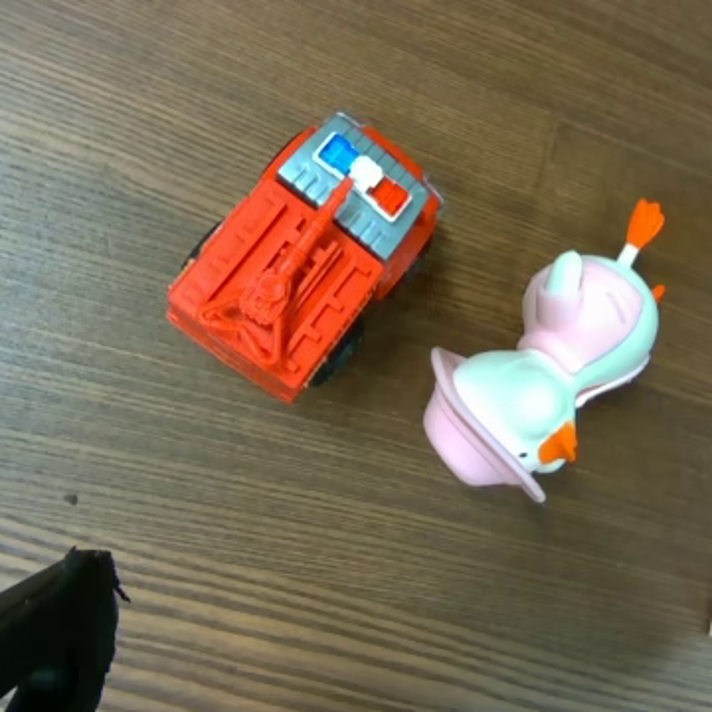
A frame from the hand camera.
Operator: Gripper pointing at the red toy truck at <319, 244> with under 2 centimeters of offset from its axis? Reply YES or NO.
Robot: NO
Operator: Please check if the fingers are aligned to the pink duck toy at <499, 418> within 2 centimeters. Reply YES or NO.
Robot: NO
Operator: Compute the distance along the gripper's forward axis from the finger tips to the red toy truck at <319, 244>. (in centimetres) Digits only.
Robot: 10.8
Operator: What is the projected distance from the fingertips to the pink duck toy at <499, 418> along the approach direction? (in centimetres) Digits only.
Robot: 11.6
